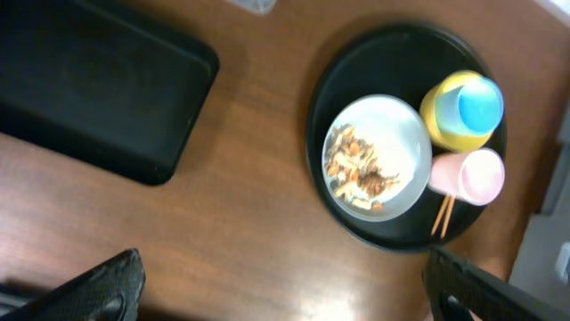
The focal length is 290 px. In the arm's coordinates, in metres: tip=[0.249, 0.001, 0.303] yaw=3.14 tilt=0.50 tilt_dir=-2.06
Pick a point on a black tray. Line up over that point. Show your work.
Black tray: at (108, 76)
Spot straight below the gripper: (228, 180)
Offset right in the picture ≈ -0.149 m
Offset up in the picture ≈ 0.133 m
Picture right, in the arm's axes = (cos(yaw), sin(yaw)) = (cos(3.14), sin(3.14)) = (-1.000, 0.002)
Picture up, in the arm's axes = (-sin(yaw), cos(yaw)) = (-0.002, -1.000)
Move = offset right · picture right + offset up · picture up = -0.149 · (-1.000, 0.002) + 0.133 · (-0.002, -1.000) = (0.149, -0.133) m
New position = tip + move = (0.249, 0.001) + (0.149, -0.133) = (0.398, -0.132) m
Distance to move = √(0.149² + (-0.133)²) = 0.200 m
Lined up before moving (within 0.02 m)? 0.200 ≥ 0.02, so no
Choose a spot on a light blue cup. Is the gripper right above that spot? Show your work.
Light blue cup: at (469, 106)
Spot straight below the gripper: (228, 180)
Offset right in the picture ≈ 0.336 m
Offset up in the picture ≈ 0.110 m
Picture right, in the arm's axes = (cos(yaw), sin(yaw)) = (cos(3.14), sin(3.14)) = (-1.000, 0.002)
Picture up, in the arm's axes = (-sin(yaw), cos(yaw)) = (-0.002, -1.000)
Move = offset right · picture right + offset up · picture up = 0.336 · (-1.000, 0.002) + 0.110 · (-0.002, -1.000) = (-0.336, -0.109) m
New position = tip + move = (0.249, 0.001) + (-0.336, -0.109) = (-0.087, -0.108) m
Distance to move = √((-0.336)² + (-0.109)²) = 0.353 m
Lined up (within 0.02 m)? 0.353 ≥ 0.02, so no
